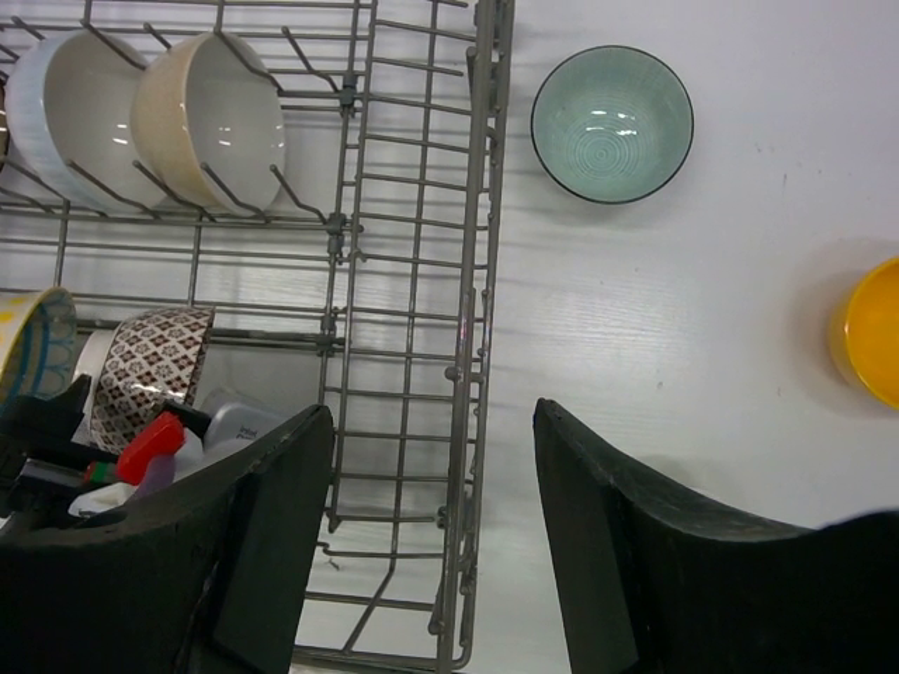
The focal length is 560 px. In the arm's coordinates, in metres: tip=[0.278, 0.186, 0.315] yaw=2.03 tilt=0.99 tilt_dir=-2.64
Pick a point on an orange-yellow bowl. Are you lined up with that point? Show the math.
Orange-yellow bowl: at (863, 333)
Going straight down, the gripper lands at: (451, 410)
Offset right in the image ≈ 0.294 m
Offset up in the image ≈ 0.050 m
Image right, in the arm's axes = (cos(yaw), sin(yaw)) = (cos(2.03), sin(2.03)) = (-0.443, 0.896)
Image up, in the arm's axes = (-sin(yaw), cos(yaw)) = (-0.896, -0.443)
Move = offset right × image right + offset up × image up = 0.294 × (-0.443, 0.896) + 0.050 × (-0.896, -0.443) = (-0.175, 0.241) m
New position = tip + move = (0.278, 0.186) + (-0.175, 0.241) = (0.103, 0.427) m
Length of the move = √((-0.175)² + 0.241²) = 0.298 m
Lined up (within 0.02 m)? 0.298 ≥ 0.02, so no
